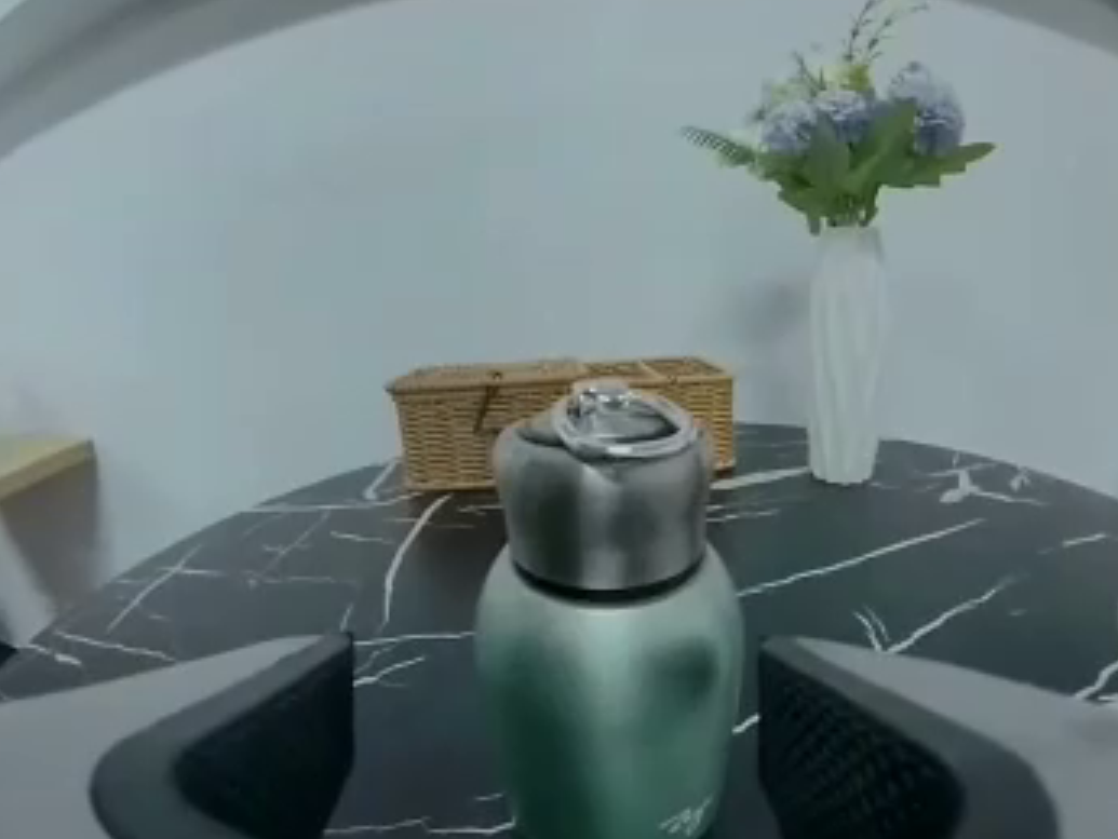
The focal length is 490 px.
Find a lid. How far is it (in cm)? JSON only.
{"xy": [607, 477], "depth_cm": 10.0}
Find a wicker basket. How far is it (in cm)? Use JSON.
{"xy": [455, 406], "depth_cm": 42.5}
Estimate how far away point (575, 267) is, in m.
0.61
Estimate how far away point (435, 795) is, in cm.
15.2
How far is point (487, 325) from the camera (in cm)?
63.8
